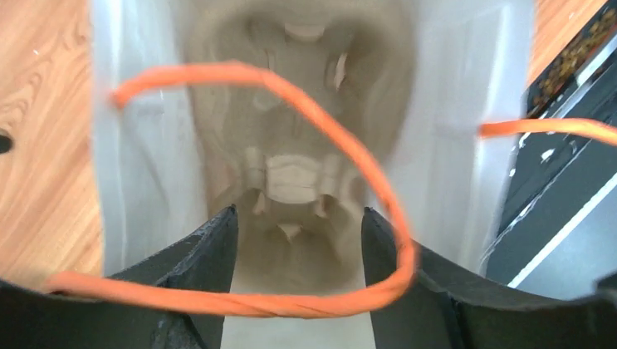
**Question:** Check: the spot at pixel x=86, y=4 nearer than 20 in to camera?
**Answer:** yes

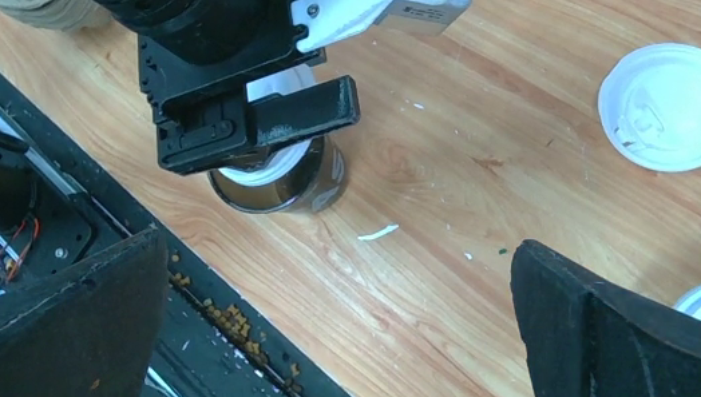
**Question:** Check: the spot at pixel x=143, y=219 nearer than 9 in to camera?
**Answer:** no

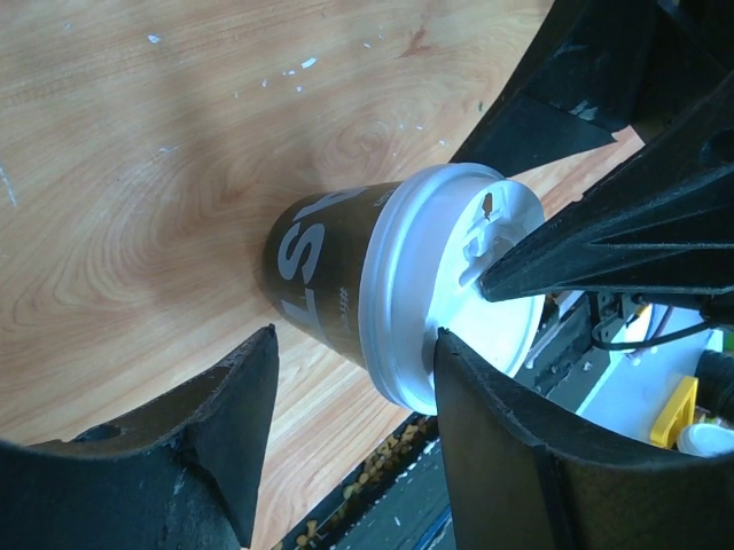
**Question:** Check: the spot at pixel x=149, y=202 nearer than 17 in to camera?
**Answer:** yes

